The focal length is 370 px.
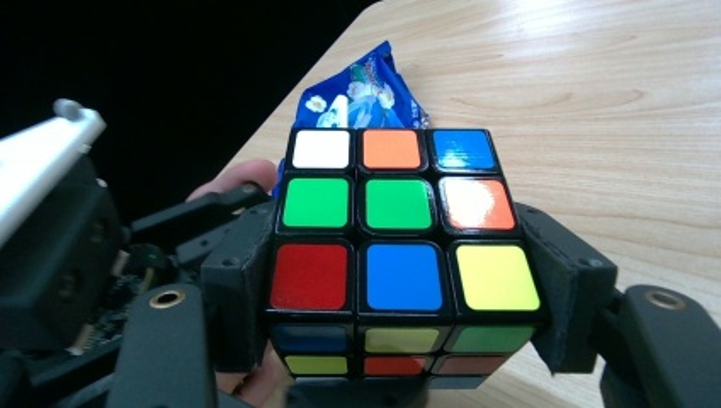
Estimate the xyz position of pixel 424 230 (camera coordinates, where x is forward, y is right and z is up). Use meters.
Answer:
(0.085, 0.015, -0.006)

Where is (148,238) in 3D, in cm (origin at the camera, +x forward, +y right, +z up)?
(14.6, -8.4, -1.3)

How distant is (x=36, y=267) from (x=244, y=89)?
784 mm

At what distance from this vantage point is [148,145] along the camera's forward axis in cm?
68.8

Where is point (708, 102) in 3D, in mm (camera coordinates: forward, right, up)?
(208, 198, 58)

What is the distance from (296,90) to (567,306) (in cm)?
51.1

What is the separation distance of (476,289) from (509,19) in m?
0.38

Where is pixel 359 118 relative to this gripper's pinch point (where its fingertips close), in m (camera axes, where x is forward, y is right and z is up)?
(0.204, -0.008, 0.083)

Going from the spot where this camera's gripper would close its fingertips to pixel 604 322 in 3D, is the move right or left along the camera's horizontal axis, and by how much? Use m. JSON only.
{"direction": "right", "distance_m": 0.036}

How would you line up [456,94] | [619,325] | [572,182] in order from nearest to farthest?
1. [619,325]
2. [572,182]
3. [456,94]

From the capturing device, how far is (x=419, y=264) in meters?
0.08

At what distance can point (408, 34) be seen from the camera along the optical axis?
45.9cm

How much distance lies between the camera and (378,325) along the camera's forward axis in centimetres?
7.4

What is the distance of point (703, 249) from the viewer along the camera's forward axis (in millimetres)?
166

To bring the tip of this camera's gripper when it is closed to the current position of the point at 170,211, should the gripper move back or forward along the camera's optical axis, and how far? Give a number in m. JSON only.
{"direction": "forward", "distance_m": 0.039}

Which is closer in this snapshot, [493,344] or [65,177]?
[493,344]

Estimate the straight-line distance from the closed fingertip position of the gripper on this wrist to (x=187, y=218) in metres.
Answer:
0.09

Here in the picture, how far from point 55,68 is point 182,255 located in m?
0.65

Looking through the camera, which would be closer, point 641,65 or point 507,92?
point 641,65

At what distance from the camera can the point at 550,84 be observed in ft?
0.92

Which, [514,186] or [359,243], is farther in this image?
[514,186]

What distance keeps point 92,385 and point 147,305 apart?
74 millimetres

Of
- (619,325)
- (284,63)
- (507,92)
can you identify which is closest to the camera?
(619,325)

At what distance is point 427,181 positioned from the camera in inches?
3.73

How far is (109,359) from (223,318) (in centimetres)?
7.0

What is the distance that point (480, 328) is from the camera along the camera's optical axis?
7.5 centimetres

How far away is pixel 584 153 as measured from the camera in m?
0.23
